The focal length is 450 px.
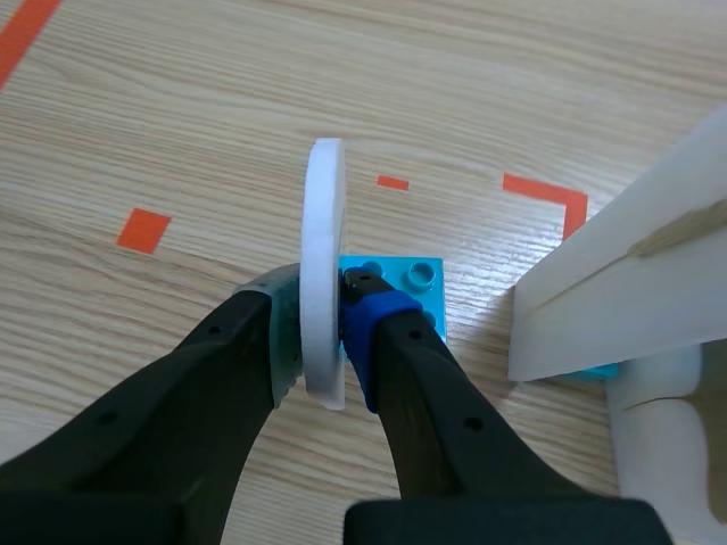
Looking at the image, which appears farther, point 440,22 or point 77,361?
point 440,22

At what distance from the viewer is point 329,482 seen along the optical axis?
0.579 ft

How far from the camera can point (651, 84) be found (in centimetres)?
24.7

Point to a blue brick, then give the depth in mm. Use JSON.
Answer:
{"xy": [414, 285], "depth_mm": 149}

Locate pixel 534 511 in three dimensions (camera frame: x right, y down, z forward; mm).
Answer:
(17, 24, 45)

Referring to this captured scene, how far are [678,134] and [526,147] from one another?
88mm

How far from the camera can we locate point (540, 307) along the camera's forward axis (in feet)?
0.555

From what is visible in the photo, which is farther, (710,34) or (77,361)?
(710,34)

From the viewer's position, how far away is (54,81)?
0.233 meters

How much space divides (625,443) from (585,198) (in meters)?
0.116

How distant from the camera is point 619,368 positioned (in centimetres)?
18.3

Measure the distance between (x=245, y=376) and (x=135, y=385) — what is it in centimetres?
2.6

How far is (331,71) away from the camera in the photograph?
24.2 cm

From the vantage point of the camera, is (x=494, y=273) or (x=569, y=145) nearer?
(x=494, y=273)

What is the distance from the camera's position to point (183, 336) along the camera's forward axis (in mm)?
193

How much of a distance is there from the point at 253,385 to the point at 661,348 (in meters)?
0.094

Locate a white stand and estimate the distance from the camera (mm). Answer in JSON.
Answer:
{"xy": [613, 285], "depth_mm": 123}

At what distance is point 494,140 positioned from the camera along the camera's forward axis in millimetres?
231

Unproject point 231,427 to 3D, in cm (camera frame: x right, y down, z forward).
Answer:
(-2.6, 3.1, 8.9)
